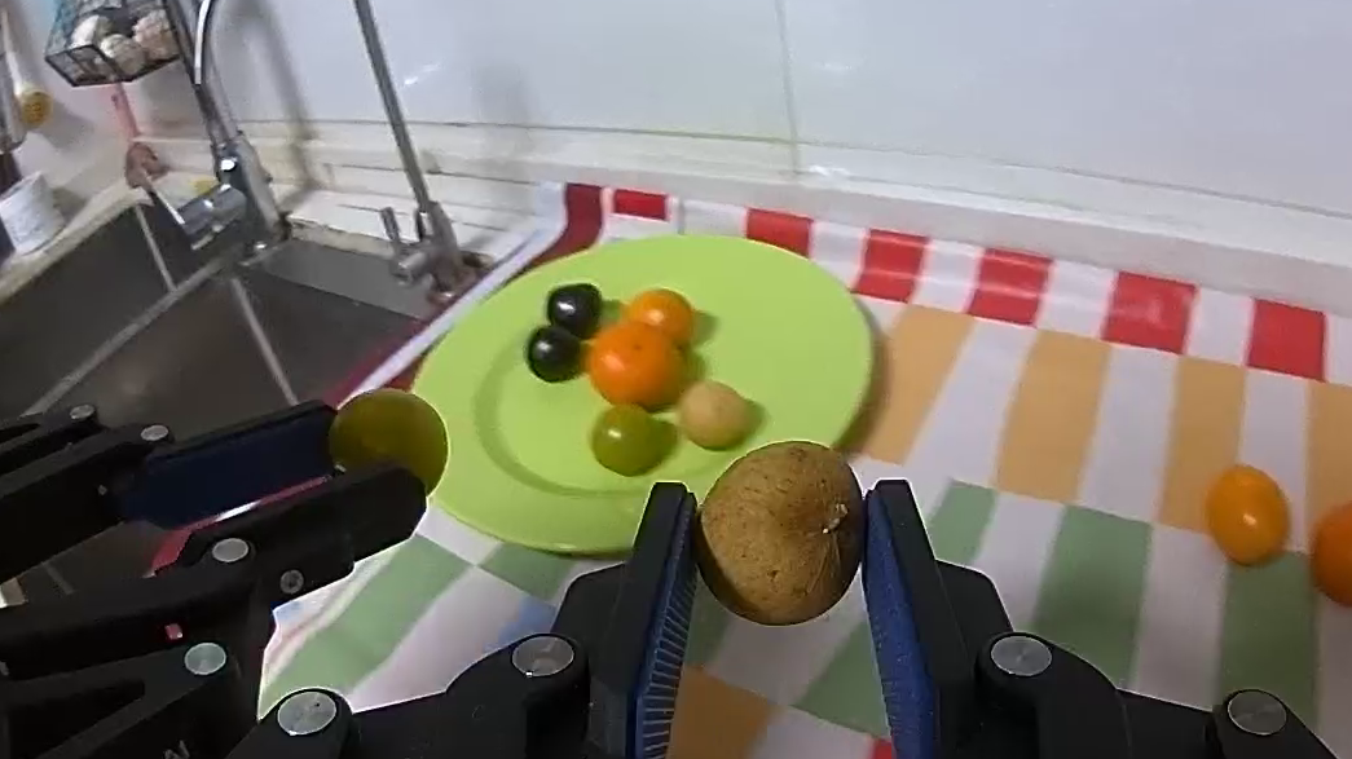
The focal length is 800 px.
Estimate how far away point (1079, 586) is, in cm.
25.6
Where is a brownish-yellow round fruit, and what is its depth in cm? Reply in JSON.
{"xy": [778, 542], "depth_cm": 11.0}
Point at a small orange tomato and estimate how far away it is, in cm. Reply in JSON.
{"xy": [634, 367], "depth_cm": 33.6}
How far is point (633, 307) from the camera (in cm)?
38.2
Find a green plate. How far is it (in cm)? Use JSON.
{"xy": [778, 326], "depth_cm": 38.7}
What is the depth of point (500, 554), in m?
0.29
